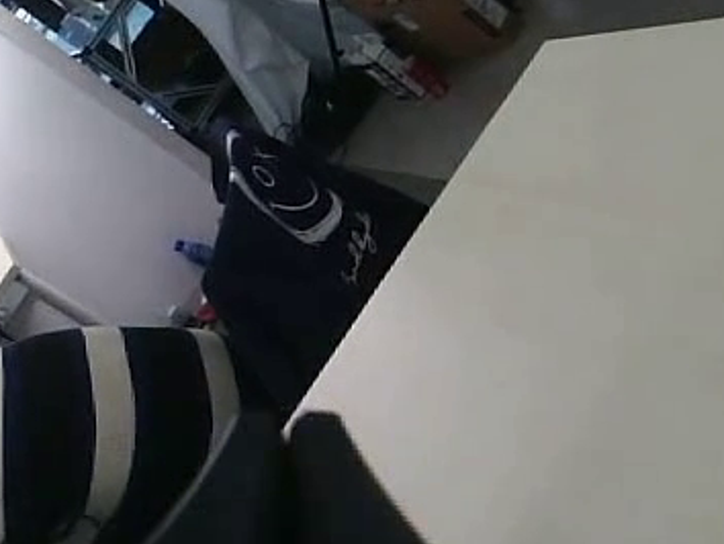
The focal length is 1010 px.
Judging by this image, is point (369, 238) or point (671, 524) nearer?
point (671, 524)

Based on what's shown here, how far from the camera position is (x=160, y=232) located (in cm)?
311.0

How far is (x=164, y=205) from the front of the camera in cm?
312.3

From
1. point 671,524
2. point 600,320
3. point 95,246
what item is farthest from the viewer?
point 95,246

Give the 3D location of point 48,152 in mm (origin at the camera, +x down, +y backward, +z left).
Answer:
(-356, -2925, 935)

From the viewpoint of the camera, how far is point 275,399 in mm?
1261

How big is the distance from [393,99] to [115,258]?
971 mm

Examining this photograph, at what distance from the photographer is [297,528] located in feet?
0.31

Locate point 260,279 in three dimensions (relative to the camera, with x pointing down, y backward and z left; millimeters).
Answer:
(9, -1182, 119)

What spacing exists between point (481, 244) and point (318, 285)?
0.42 m

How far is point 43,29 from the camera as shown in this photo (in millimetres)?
3196

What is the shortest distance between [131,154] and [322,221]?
1878 millimetres

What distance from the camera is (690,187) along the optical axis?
2.306 ft

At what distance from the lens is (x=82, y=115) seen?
9.797 ft

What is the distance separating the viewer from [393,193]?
1496 millimetres

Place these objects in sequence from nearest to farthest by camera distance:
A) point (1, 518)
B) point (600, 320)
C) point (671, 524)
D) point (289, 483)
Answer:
point (289, 483) → point (671, 524) → point (600, 320) → point (1, 518)

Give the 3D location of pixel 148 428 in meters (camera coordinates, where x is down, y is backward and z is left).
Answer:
(0.201, -1.280, 0.273)

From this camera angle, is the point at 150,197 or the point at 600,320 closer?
the point at 600,320

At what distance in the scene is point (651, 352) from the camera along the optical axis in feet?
2.10

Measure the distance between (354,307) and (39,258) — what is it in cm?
187.1

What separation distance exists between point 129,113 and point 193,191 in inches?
12.49

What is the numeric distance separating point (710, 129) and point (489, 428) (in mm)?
255

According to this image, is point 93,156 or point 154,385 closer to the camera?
point 154,385
